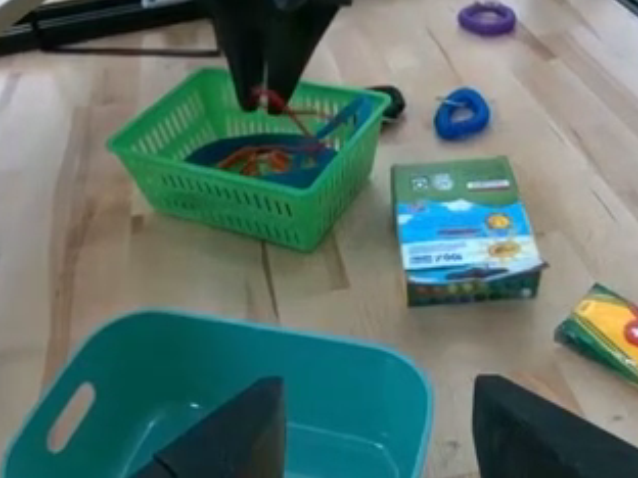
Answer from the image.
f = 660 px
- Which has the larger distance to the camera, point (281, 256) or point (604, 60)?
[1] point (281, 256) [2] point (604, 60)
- [2] point (604, 60)
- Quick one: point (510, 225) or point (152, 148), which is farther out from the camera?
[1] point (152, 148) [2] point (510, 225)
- [1] point (152, 148)
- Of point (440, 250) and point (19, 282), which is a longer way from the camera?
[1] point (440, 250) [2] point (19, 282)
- [2] point (19, 282)
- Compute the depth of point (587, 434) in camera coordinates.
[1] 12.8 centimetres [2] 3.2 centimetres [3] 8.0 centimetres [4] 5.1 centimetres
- [3] 8.0 centimetres
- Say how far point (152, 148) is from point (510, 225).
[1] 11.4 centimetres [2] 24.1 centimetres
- [2] 24.1 centimetres
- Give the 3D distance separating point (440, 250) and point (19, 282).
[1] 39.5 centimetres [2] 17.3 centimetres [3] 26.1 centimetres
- [3] 26.1 centimetres
